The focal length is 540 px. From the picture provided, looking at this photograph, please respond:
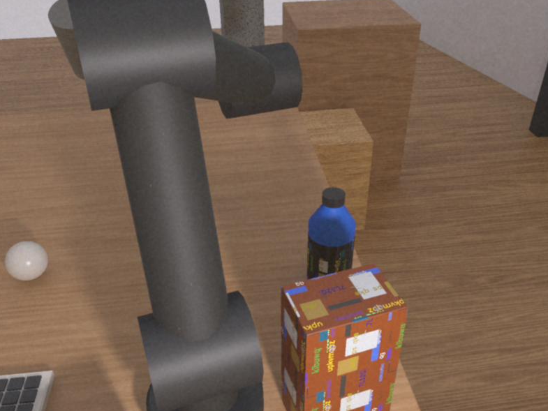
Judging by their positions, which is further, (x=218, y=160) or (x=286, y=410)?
(x=218, y=160)

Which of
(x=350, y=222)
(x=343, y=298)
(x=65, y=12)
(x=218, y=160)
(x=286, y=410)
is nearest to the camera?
(x=343, y=298)

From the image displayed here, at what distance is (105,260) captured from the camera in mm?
831

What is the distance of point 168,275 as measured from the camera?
0.493 m

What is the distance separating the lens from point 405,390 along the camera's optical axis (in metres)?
0.632

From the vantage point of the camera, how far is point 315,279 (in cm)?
52.8

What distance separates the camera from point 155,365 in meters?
0.497

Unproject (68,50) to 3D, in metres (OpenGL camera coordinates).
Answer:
(-0.321, 0.241, -0.846)

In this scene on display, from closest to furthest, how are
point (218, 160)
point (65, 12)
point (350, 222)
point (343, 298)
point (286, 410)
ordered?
point (343, 298) → point (286, 410) → point (350, 222) → point (65, 12) → point (218, 160)

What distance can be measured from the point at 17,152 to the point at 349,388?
0.886 m

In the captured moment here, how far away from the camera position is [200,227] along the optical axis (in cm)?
49.2

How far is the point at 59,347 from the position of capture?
2.267 feet

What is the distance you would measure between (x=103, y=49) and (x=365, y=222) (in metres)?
2.097

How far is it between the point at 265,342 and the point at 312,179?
0.401 metres

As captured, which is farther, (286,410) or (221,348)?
(286,410)

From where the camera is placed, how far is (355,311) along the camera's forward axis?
1.616 ft

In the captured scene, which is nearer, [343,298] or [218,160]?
[343,298]

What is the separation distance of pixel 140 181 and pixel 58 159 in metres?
0.700

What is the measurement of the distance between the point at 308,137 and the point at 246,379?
705 millimetres

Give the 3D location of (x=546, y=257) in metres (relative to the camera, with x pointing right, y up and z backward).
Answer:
(1.119, -0.212, -2.221)

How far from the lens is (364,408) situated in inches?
22.27

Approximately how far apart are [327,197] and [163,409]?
1.045ft

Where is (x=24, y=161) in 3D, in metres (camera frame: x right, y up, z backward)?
(-0.499, 0.088, -1.085)
